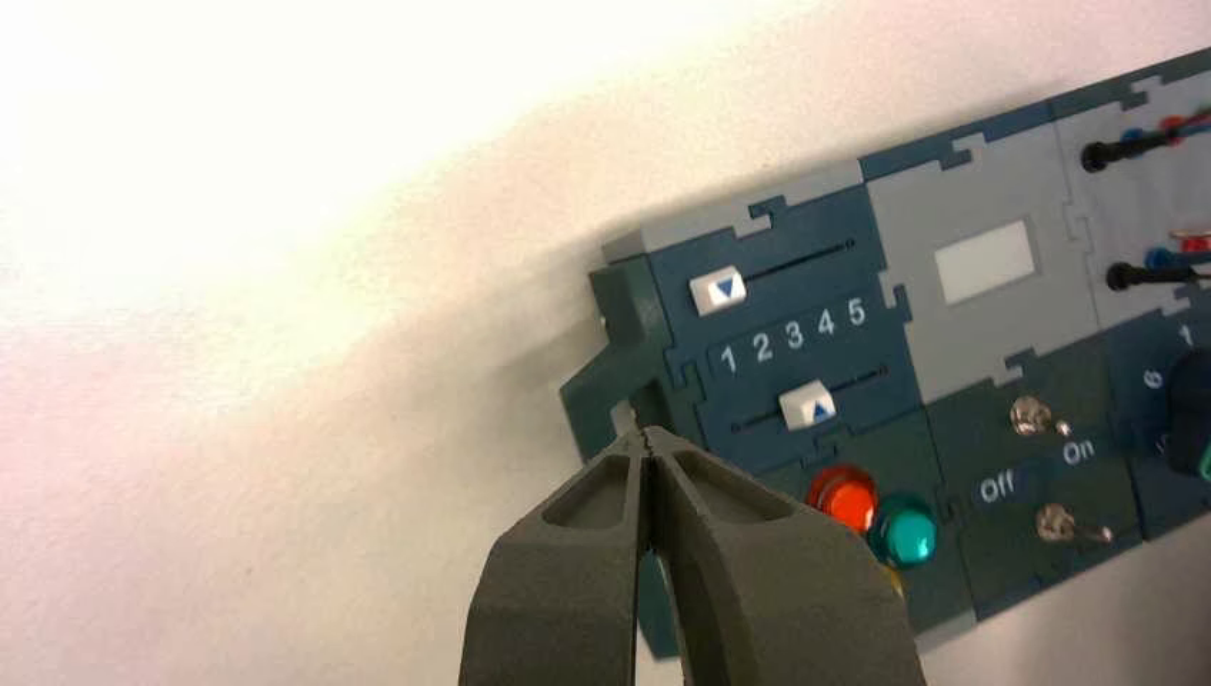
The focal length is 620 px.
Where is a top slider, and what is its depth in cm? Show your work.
Pixel: (719, 290)
Edges: (693, 298), (743, 282)
Apparent span = sqrt((743 - 693)**2 + (298 - 282)**2) = 52 px
Physical span ~ 2.0 cm
Distance from the camera = focal length * physical span / apparent span = 620 * 2.0 / 52 = 23.8 cm
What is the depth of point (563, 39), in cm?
31.3
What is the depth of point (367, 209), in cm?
29.9
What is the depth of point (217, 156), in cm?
28.4
